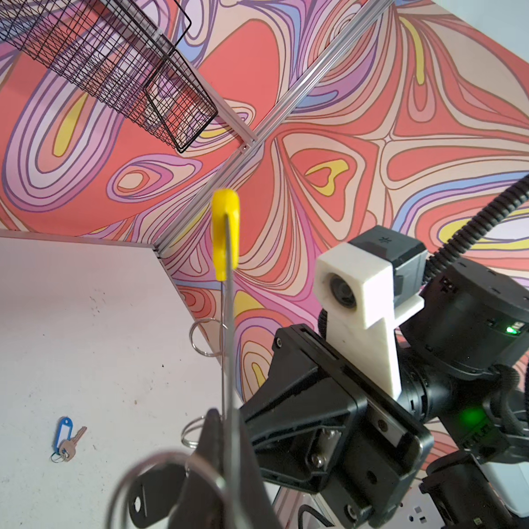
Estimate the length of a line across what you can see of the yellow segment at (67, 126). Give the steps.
Real size ≈ 11.2 cm
Edge pixels: (56, 156), (78, 98)
Apparent size = √((78 − 56)² + (156 − 98)²) = 62 px
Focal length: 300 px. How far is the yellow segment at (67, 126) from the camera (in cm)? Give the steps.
Distance = focal length × real size / apparent size = 300 × 11.2 / 62 = 54.2 cm
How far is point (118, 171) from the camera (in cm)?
69.8
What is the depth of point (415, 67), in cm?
69.9
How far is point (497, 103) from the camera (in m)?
0.62
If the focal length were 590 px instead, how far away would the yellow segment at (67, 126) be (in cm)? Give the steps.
Distance = focal length × real size / apparent size = 590 × 11.2 / 62 = 106.6 cm
